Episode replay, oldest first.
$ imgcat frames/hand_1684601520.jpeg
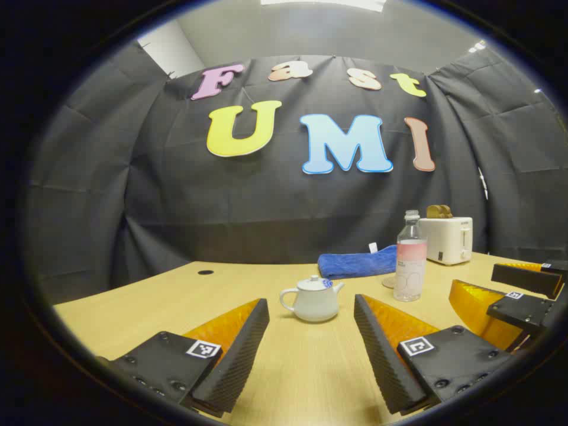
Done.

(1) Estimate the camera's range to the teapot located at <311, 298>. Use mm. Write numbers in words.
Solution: Two hundred seventy-six millimetres
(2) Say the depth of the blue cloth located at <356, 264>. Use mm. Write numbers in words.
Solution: Five hundred thirty millimetres
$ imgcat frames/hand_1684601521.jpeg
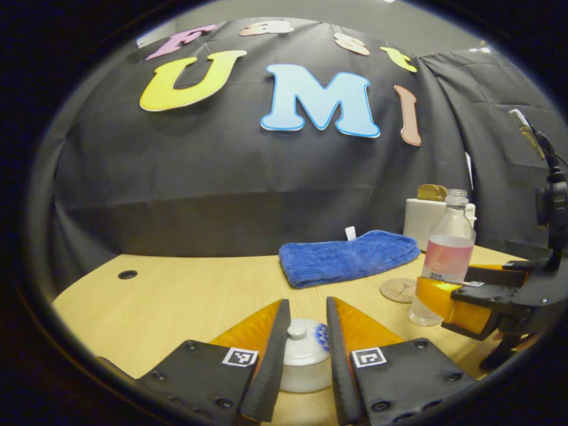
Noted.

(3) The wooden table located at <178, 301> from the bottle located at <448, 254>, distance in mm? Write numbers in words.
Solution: Four hundred five millimetres
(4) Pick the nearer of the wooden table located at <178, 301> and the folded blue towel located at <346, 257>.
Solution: The wooden table
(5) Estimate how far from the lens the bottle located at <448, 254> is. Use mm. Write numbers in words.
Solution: One hundred forty-seven millimetres
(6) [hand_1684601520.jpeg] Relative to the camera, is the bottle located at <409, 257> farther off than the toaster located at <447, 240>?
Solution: Nope
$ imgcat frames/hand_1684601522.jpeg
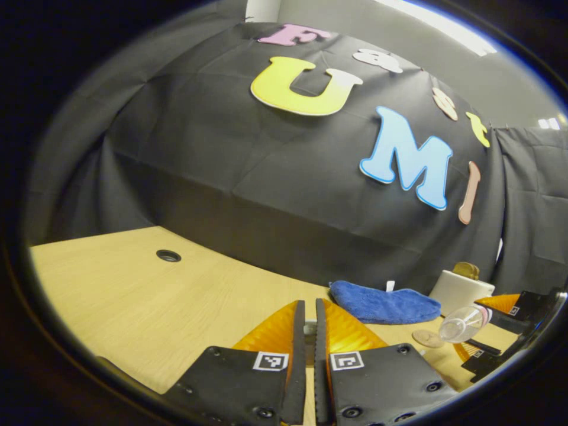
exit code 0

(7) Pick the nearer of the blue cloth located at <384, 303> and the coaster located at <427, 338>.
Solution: The coaster
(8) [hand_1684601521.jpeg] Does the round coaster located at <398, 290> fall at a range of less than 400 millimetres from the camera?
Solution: Yep
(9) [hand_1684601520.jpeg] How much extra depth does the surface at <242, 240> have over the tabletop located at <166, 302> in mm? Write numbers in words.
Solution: Three hundred ninety-three millimetres
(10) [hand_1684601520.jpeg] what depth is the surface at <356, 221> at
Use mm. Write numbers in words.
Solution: Six hundred eighty-four millimetres
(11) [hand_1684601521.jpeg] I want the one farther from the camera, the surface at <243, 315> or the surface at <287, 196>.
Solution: The surface at <287, 196>
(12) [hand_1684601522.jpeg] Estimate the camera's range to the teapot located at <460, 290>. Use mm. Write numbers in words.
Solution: Three hundred fifty-two millimetres
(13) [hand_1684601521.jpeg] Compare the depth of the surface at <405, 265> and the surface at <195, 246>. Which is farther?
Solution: The surface at <195, 246>
